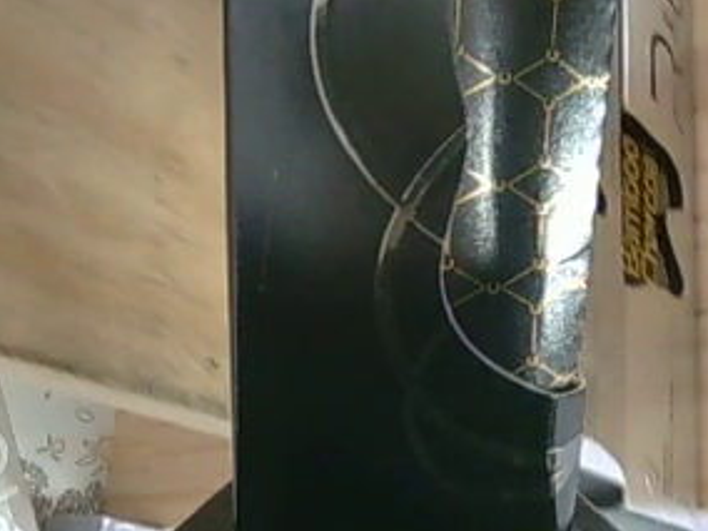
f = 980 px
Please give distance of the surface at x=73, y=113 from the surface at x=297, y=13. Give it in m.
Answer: ~0.084 m
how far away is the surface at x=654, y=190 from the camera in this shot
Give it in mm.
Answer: ~255 mm
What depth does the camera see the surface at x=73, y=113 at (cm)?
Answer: ~16.8 cm
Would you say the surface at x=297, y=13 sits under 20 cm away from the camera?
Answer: yes
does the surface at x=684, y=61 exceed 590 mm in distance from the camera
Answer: no
